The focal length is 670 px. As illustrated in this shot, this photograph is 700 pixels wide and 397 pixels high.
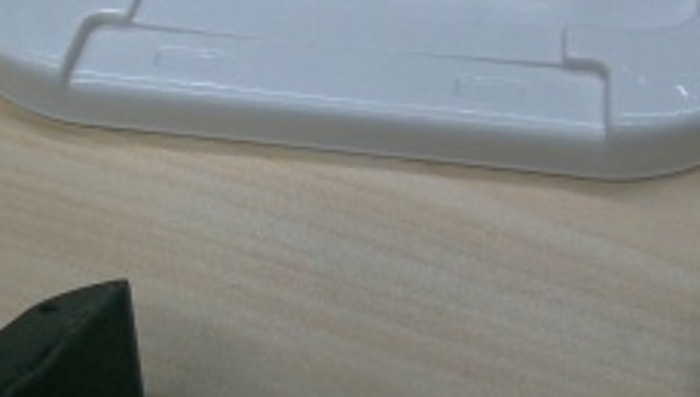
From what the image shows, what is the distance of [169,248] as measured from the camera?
114mm

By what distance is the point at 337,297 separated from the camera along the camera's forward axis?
4.20 inches

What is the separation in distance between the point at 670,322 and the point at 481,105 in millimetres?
47

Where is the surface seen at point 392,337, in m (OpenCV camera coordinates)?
(0.007, 0.022, 0.102)

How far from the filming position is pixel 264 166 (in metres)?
0.122

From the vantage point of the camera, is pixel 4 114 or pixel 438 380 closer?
pixel 438 380

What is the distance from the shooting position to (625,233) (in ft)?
0.361

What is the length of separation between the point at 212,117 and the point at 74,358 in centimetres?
6.0

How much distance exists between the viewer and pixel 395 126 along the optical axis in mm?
115

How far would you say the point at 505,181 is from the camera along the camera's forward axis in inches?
4.61

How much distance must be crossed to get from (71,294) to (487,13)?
0.304ft

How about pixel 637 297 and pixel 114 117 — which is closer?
pixel 637 297

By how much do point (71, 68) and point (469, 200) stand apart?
0.073 m

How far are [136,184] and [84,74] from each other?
21 millimetres

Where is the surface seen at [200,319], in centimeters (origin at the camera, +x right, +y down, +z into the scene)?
(-2.4, 1.9, 10.6)

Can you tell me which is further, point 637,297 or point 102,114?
point 102,114

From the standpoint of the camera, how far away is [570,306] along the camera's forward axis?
0.339ft

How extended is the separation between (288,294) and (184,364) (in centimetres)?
1.9

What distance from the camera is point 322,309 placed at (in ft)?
0.347

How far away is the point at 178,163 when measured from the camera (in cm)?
12.3

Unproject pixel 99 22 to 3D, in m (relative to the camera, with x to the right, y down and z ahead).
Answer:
(-0.045, -0.031, 0.127)
